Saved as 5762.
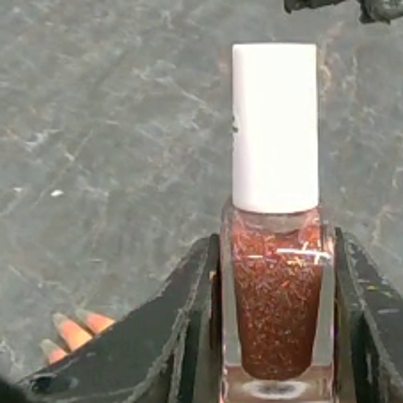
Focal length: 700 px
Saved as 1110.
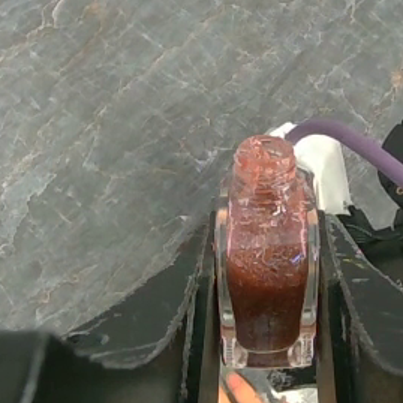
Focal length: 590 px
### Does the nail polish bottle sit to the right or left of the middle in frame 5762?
Right

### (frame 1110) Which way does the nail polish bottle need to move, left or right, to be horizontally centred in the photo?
Left

